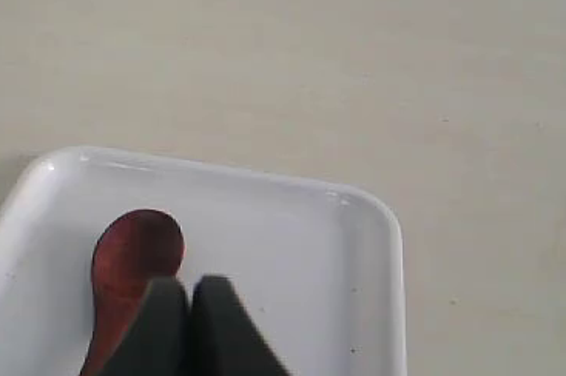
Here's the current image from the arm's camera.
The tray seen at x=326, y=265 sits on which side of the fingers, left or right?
Pretty sure it's right.
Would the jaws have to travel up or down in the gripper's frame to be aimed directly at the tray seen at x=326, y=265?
To aim directly at the tray seen at x=326, y=265, the end effector must shift, in its own frame, down.
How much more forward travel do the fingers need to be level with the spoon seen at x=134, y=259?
21.5 cm or so.
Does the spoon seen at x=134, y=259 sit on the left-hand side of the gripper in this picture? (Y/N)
Y.
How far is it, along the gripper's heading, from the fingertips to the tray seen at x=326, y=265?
23.2 cm or so.
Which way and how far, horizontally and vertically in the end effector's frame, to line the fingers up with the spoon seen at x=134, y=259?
Go 2.8 cm to the left and 11.3 cm down.
